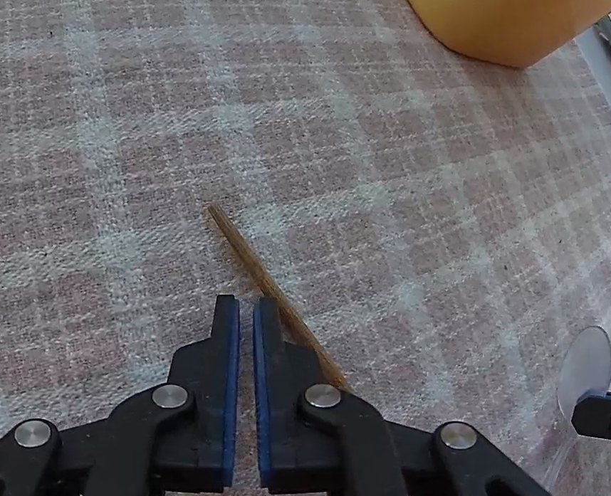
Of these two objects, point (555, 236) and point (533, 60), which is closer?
point (555, 236)

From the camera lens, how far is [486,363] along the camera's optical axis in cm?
17.6

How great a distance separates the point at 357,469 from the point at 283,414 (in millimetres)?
20

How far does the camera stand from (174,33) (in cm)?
14.8

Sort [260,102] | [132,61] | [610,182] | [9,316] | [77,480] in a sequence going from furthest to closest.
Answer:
[610,182] → [260,102] → [132,61] → [9,316] → [77,480]

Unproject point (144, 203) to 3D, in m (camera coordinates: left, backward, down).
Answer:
(0.049, -0.128, -0.013)

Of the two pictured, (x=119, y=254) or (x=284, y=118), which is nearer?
(x=119, y=254)

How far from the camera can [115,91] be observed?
13.2cm

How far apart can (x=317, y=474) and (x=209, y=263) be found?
79 mm

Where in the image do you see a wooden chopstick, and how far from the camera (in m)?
(251, 261), 0.138 m

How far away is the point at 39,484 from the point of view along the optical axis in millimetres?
53

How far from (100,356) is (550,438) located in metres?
0.211

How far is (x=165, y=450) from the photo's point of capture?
69 mm

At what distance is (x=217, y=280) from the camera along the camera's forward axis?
0.132m

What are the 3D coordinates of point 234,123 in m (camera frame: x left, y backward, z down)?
(0.025, -0.150, -0.044)

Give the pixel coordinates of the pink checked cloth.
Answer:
(25,104)

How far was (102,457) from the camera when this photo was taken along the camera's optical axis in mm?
61

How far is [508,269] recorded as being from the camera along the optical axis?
0.197 m
